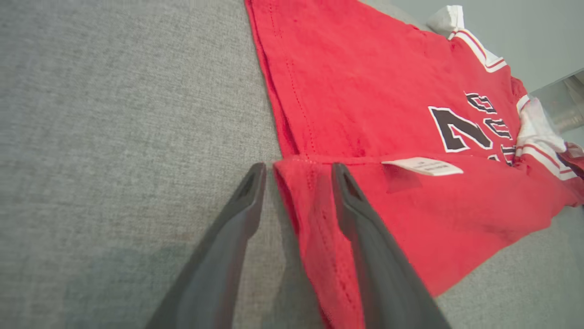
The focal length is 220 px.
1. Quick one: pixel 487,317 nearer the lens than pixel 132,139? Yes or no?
no
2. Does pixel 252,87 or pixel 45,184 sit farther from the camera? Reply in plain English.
Pixel 252,87 is further.
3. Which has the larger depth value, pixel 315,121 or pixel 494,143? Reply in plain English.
Pixel 494,143 is farther.
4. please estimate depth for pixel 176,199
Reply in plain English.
It's 9.4 cm away.
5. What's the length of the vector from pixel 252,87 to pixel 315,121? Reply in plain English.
~4.2 cm
